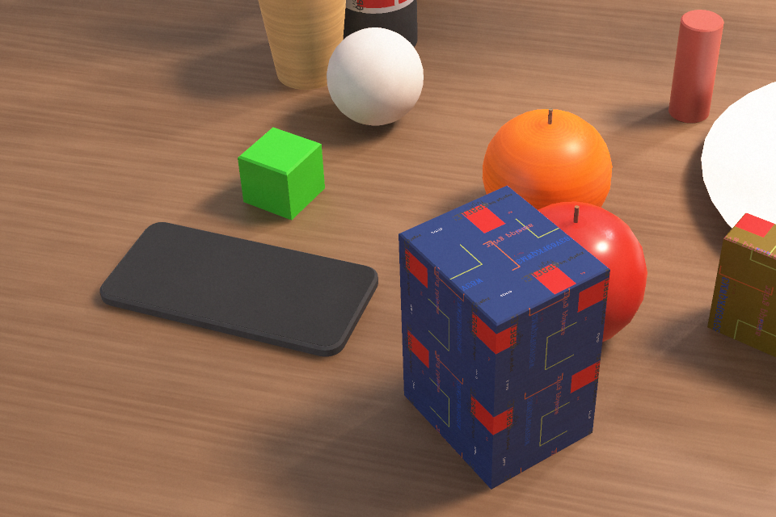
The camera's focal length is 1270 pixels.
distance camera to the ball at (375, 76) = 84.2 centimeters
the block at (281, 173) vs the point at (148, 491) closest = the point at (148, 491)
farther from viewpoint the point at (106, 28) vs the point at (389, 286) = the point at (106, 28)
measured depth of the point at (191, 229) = 79.6 centimeters
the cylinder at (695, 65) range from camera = 84.8 centimeters
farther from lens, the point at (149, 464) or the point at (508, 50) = the point at (508, 50)
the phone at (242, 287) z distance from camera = 75.3 centimeters
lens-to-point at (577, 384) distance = 63.4 centimeters
